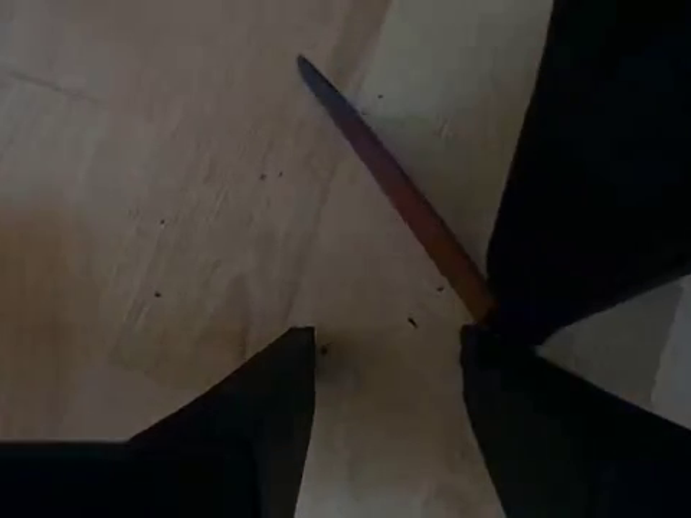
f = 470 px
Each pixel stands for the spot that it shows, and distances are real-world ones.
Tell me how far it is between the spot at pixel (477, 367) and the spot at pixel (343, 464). ~3.3 centimeters
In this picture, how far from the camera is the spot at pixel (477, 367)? ~9.1 centimeters
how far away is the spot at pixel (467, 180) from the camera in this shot ~9.3 centimeters
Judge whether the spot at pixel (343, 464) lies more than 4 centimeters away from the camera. yes
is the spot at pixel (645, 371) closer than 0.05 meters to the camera no
